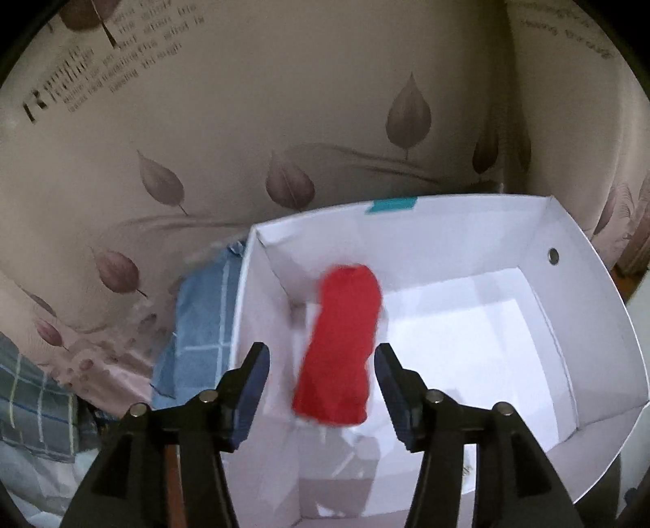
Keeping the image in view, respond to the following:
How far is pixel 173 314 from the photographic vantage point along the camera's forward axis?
1.249ft

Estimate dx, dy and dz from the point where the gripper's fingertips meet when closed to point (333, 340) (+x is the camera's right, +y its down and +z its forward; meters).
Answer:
(0.011, 0.014, 0.067)

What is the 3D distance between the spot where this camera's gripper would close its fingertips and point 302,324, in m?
0.127

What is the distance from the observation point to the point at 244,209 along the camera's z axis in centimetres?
31.0

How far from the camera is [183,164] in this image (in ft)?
0.744

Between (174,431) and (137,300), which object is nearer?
(174,431)

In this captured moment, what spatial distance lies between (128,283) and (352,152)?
0.367 meters

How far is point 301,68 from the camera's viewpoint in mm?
157

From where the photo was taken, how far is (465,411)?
6.9 centimetres

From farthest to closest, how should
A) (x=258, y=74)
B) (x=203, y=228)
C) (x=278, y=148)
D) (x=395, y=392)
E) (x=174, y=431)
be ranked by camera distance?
(x=203, y=228) → (x=278, y=148) → (x=258, y=74) → (x=395, y=392) → (x=174, y=431)

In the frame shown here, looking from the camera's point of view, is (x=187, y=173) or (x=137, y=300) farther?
(x=137, y=300)

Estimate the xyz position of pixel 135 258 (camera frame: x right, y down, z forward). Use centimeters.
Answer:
(-27.4, -3.2, 29.5)

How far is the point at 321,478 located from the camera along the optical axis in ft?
0.530

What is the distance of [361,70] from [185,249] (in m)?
0.325

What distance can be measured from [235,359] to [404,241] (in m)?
0.157

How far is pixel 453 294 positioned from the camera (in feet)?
0.790

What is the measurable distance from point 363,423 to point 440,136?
305 millimetres

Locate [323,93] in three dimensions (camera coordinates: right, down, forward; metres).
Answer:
(0.003, -0.171, 0.182)

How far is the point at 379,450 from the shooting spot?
0.555 ft

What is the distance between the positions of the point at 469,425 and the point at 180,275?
0.406 m

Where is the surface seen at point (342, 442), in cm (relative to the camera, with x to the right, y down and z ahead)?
(1.9, 13.8, 17.9)

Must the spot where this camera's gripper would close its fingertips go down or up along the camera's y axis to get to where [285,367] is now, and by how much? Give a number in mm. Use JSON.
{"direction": "down", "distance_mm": 41}

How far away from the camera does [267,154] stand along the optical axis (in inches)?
9.43

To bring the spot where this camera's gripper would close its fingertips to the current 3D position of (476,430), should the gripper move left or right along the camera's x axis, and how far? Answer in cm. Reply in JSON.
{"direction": "right", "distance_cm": 5.3}

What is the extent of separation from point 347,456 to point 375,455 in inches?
0.92

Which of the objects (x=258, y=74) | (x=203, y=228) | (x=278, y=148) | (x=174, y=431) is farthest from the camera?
(x=203, y=228)
